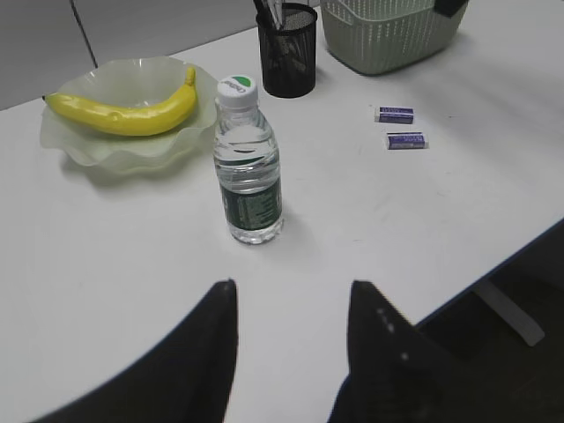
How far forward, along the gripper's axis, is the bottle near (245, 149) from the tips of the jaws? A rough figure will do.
24 centimetres or so.
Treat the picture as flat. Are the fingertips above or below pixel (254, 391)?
In the picture, the fingertips are above pixel (254, 391).
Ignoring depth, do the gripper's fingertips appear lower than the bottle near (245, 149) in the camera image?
Yes.
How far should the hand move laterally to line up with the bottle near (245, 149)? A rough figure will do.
My estimate is 3 centimetres to the left.
